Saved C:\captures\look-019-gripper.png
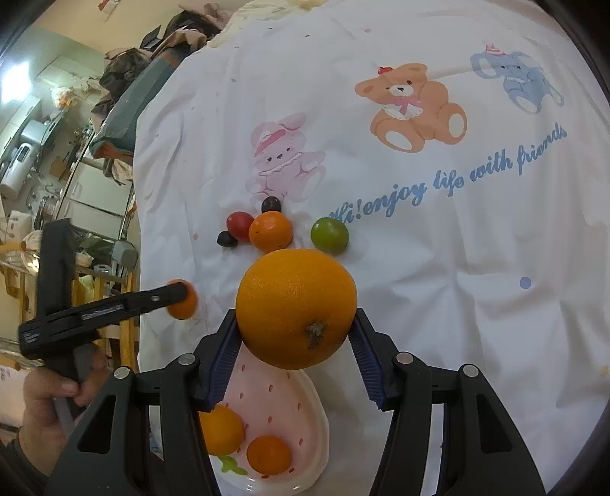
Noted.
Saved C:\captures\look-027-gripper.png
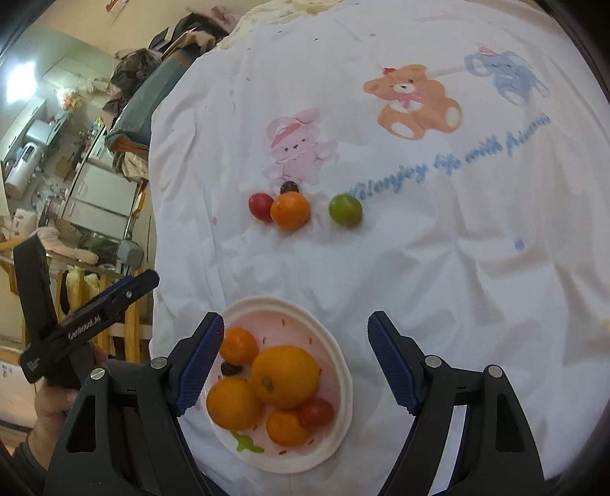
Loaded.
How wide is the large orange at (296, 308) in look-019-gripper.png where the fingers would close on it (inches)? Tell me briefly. Around 2.1 inches, I'd say.
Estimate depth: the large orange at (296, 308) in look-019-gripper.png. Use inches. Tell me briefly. Around 3.6 inches.
